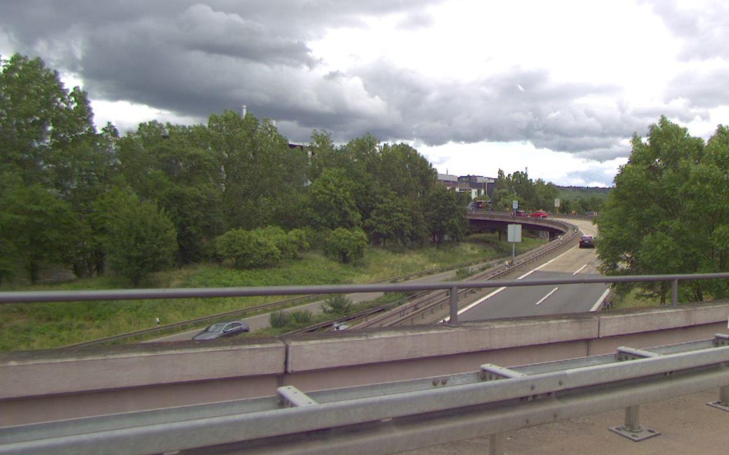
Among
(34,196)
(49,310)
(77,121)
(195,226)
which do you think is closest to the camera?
(49,310)

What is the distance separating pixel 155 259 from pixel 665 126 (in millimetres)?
48767

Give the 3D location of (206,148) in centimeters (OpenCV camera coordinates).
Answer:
(-2068, -1006, 7977)

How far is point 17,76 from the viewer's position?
59.5m

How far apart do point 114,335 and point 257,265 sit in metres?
28.3

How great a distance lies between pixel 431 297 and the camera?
111 ft

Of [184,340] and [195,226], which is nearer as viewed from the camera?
[184,340]

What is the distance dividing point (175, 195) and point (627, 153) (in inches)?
2212

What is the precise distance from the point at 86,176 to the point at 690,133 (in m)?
67.2

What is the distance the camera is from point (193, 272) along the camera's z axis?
208 ft

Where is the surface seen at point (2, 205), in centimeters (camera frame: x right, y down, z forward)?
(-3117, -178, 5407)

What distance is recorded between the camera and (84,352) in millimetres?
38404

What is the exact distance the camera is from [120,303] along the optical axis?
158ft

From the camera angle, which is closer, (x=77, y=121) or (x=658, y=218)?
(x=658, y=218)

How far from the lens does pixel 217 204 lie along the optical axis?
7637 centimetres

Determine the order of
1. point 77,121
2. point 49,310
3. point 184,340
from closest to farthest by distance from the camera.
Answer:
point 184,340 → point 49,310 → point 77,121

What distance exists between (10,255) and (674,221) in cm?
4971

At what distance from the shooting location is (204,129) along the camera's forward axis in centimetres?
8189

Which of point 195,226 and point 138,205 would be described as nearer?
point 138,205

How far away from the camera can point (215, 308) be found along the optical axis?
49750 mm

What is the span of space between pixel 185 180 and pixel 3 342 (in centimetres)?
3934

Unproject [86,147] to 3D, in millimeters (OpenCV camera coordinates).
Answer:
(-27696, -7681, 61788)

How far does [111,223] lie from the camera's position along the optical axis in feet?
180
